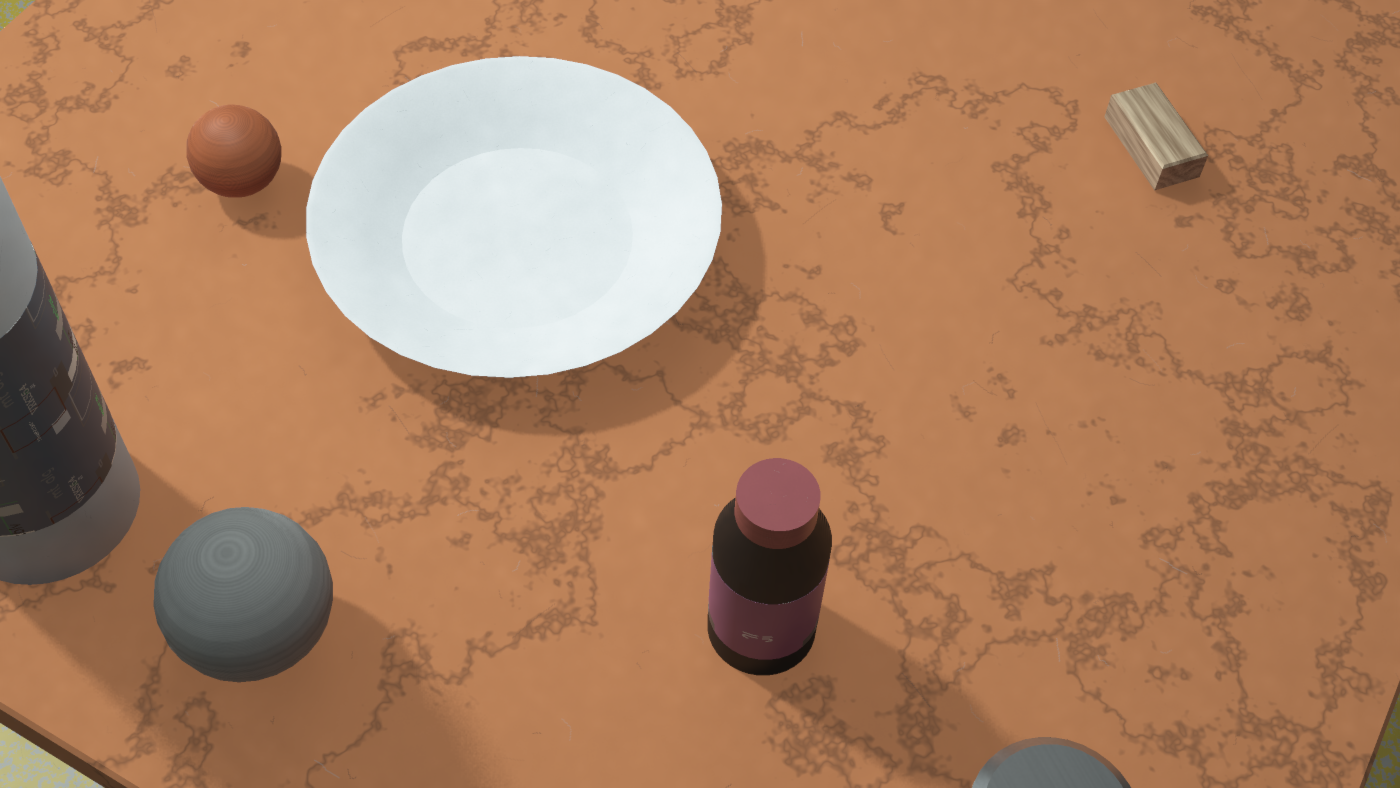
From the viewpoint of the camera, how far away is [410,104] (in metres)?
0.830

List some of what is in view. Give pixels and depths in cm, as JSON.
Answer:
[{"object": "block", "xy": [1155, 136], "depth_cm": 83.5}, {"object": "ball", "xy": [243, 594], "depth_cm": 63.8}]

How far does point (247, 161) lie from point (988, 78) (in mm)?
364

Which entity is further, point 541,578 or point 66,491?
point 541,578

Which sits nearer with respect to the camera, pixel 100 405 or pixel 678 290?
pixel 100 405

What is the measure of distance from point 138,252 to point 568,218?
19.8 centimetres

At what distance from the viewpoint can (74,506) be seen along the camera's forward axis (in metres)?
0.678

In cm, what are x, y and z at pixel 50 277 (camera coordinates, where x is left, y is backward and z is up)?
(29.5, -79.3, 5.3)

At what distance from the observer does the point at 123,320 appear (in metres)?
0.781

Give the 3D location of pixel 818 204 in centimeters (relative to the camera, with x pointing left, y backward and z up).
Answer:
(-5.6, -82.9, 9.0)

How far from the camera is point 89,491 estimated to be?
2.235ft

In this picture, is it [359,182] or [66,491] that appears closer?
[66,491]

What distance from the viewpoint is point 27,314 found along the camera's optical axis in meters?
0.601

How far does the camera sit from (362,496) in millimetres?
734

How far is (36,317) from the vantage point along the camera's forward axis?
607 mm

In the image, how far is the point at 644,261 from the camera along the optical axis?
79.8cm

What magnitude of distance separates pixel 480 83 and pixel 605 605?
0.910ft

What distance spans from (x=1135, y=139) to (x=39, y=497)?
520 millimetres
